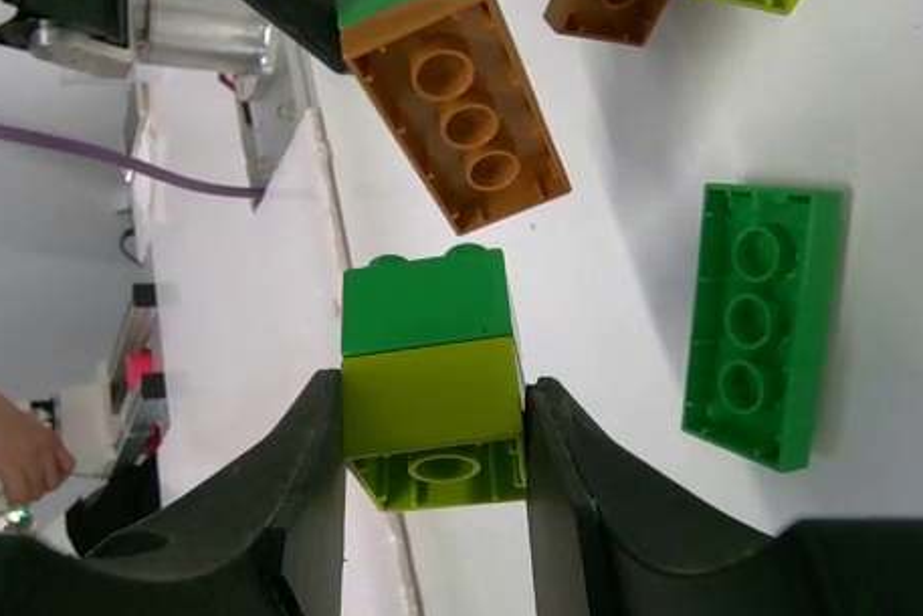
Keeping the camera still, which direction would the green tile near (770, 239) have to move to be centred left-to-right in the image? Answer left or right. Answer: left
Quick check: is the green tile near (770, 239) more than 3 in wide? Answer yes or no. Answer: No
